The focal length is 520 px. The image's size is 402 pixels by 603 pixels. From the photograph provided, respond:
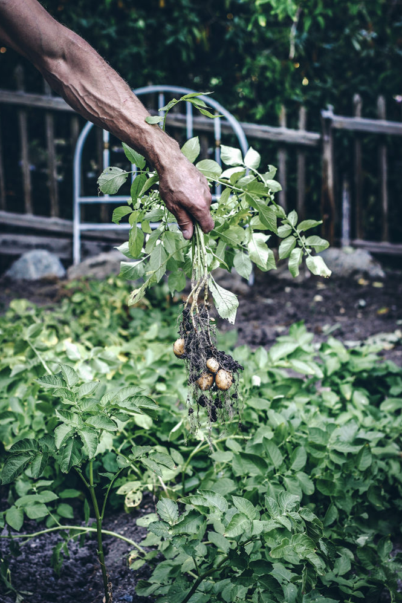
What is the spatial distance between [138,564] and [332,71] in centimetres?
558

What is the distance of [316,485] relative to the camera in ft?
4.79

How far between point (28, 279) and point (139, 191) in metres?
3.98

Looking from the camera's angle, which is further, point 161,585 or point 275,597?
point 161,585

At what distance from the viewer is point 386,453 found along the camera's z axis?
5.21 feet

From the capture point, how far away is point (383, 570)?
4.03 feet

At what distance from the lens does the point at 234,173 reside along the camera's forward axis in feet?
3.96

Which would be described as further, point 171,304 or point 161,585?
point 171,304

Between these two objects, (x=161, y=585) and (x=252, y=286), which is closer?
(x=161, y=585)

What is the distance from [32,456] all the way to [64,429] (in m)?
0.11

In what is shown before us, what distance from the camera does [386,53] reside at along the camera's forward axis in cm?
555

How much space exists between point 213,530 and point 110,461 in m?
0.36

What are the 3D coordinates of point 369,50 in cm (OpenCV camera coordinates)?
(180, -267, 551)

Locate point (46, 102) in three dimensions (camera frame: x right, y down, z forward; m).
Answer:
(-1.55, -1.99, 5.17)

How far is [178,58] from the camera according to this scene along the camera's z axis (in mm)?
5359

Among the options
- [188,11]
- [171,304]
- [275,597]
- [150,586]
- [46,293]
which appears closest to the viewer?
[275,597]

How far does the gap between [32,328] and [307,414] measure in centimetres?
94

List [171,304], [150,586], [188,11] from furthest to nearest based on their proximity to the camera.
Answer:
[188,11] > [171,304] > [150,586]

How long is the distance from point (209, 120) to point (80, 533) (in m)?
4.58

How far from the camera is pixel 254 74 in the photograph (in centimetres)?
529

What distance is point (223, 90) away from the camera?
544 centimetres

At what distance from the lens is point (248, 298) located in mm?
4385

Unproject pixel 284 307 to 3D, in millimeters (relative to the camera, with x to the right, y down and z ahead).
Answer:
(662, 48, 4092)
